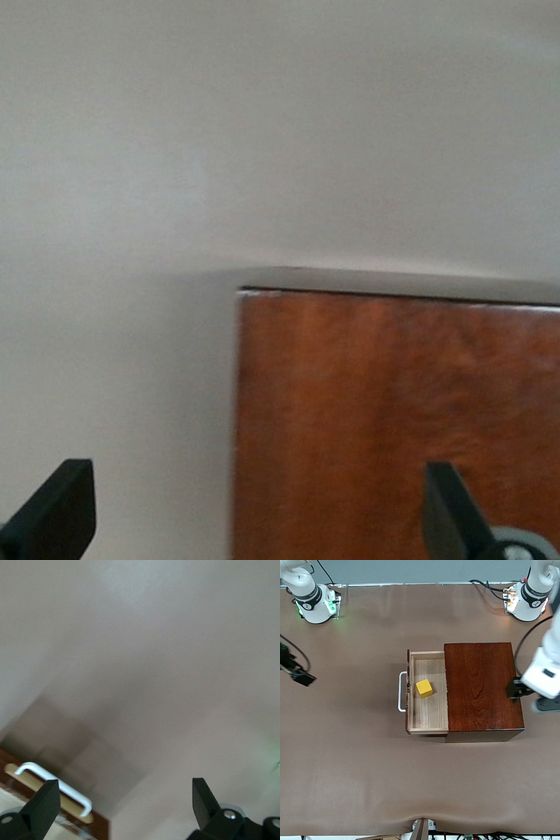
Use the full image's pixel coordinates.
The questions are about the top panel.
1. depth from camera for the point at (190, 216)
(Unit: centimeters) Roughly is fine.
~59 cm
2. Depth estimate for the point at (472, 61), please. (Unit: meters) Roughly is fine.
~0.55 m
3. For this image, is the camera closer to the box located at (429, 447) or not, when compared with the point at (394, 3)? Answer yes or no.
yes
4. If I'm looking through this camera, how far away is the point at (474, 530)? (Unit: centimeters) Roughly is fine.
~12 cm
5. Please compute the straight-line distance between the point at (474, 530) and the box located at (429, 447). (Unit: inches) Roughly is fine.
~11 in
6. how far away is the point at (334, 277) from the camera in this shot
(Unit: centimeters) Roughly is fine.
~58 cm
